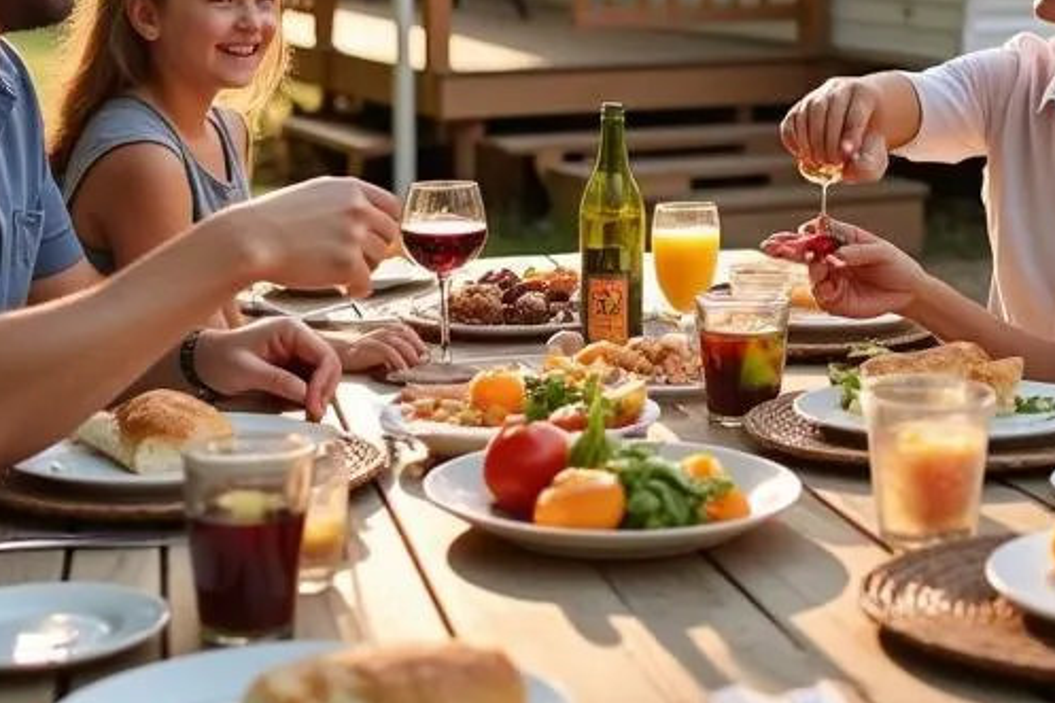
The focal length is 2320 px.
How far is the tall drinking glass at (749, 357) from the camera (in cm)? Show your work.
Opposite edges: (728, 289), (728, 425)
Actual size ≈ 15.4 cm
Size in the image = 425 − 289 = 136 px
Distance = focal length × actual size ÷ size in the image = 2320 × 15.4 ÷ 136 = 262.7 cm
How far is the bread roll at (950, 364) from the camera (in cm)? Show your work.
Opposite edges: (860, 362), (1020, 392)
Actual size ≈ 17.6 cm
Size in the image = √((1020 − 860)² + (392 − 362)²) = 163 px
Distance = focal length × actual size ÷ size in the image = 2320 × 17.6 ÷ 163 = 250.5 cm
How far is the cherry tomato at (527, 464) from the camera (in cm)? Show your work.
Opposite edges: (525, 422), (525, 520)
Actual size ≈ 8.9 cm
Size in the image = 520 − 422 = 98 px
Distance = focal length × actual size ÷ size in the image = 2320 × 8.9 ÷ 98 = 210.7 cm
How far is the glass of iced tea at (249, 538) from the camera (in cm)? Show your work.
Opposite edges: (246, 430), (246, 643)
Actual size ≈ 16.6 cm
Size in the image = 643 − 430 = 213 px
Distance = focal length × actual size ÷ size in the image = 2320 × 16.6 ÷ 213 = 180.8 cm
